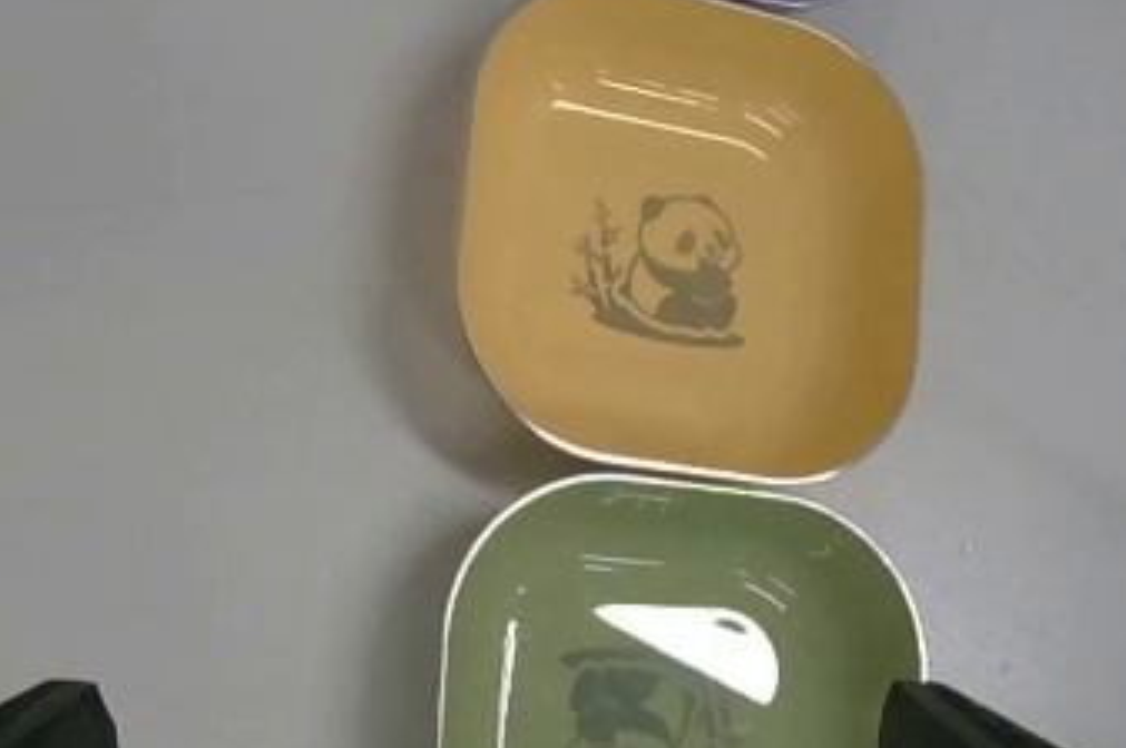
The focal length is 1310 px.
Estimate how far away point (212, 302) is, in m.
0.36
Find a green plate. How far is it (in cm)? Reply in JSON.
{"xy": [676, 659], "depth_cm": 38.7}
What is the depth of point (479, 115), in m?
0.36
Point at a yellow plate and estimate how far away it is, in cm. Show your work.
Position in the image: (689, 181)
Edges: (467, 204), (915, 254)
Span in the image = sqrt((915 - 467)^2 + (254 - 204)^2) = 451 px
Actual span: about 13.9 cm
Distance from the camera = focal length * actual span / span in the image = 1310 * 13.9 / 451 = 40.4 cm
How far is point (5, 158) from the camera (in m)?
0.35
